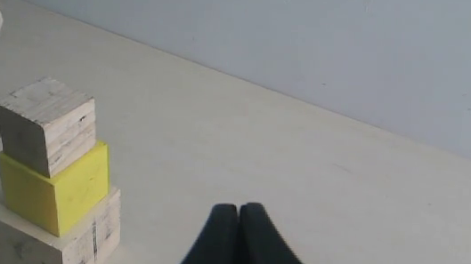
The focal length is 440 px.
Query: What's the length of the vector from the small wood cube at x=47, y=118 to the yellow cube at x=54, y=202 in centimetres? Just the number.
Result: 7.0
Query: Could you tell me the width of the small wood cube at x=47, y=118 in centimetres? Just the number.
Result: 7.5
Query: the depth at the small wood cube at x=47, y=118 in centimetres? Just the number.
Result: 31.3
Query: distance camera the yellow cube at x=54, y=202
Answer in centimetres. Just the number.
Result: 34.0
